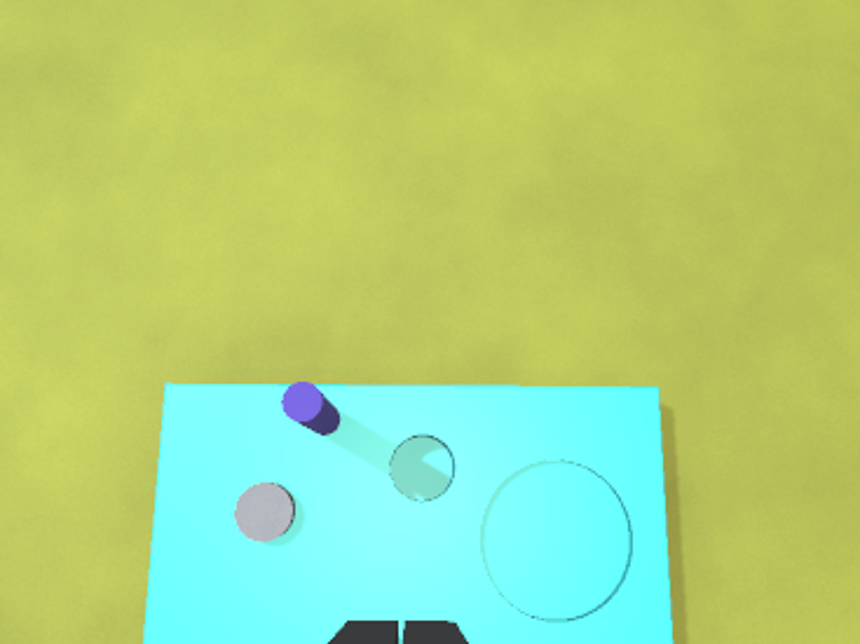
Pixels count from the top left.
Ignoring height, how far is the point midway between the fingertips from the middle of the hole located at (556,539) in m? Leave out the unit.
0.04
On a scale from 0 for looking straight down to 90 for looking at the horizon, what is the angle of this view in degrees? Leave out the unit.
10
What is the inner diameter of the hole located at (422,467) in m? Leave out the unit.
0.02
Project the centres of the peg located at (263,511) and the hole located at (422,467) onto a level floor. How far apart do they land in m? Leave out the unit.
0.04
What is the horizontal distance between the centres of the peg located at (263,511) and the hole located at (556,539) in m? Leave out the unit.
0.08
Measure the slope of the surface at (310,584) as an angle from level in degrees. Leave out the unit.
0
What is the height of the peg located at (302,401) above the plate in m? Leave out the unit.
0.05
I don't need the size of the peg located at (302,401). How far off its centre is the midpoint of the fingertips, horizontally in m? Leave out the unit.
0.04
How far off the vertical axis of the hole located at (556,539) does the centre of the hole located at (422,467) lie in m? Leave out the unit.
0.04
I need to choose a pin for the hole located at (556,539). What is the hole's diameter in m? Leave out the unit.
0.04
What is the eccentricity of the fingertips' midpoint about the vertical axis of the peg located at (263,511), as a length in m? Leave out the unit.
0.04
